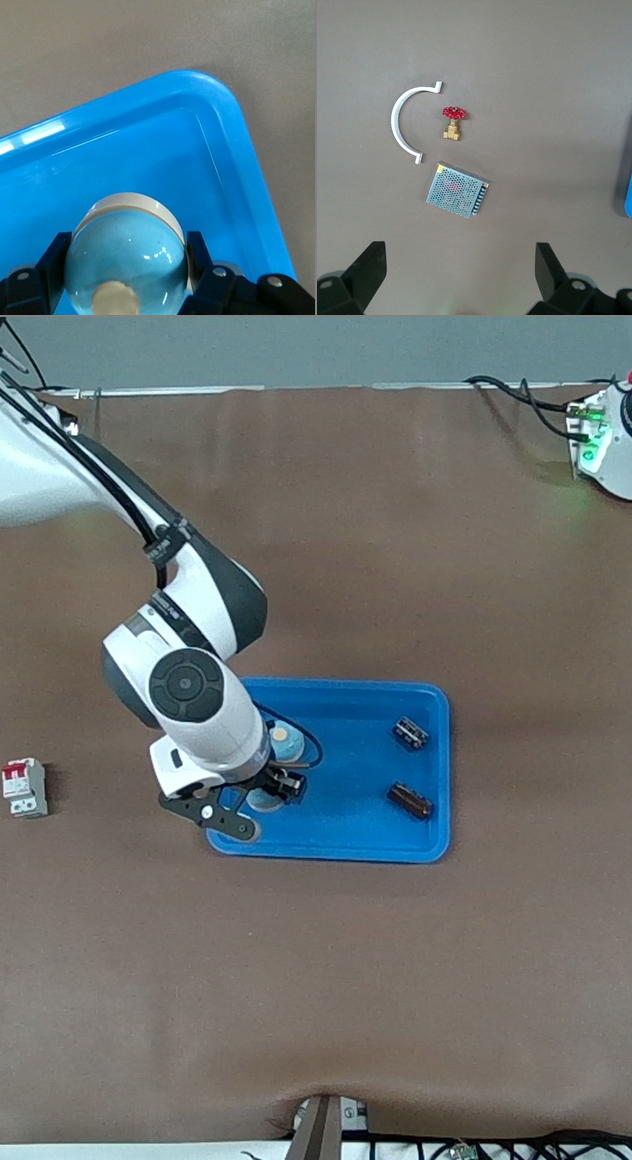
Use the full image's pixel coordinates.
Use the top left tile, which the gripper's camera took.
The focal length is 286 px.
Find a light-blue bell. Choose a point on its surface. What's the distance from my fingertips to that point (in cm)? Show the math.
Where the fingertips would meet: at (128, 243), depth ≈ 16.4 cm
Light-blue bell: at (128, 257), depth ≈ 11.8 cm
Forward = object depth - fingertip depth = 11.8 - 16.4 = -4.6 cm
Right of the fingertips ≈ 0.3 cm
Down from the fingertips ≈ -1.1 cm
Total distance = √(forward² + right² + down²) = √((-4.6)² + 0.3² + (-1.1)²) = 4.7 cm
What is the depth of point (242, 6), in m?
0.187
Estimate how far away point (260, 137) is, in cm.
20.0
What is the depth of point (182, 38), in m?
0.194
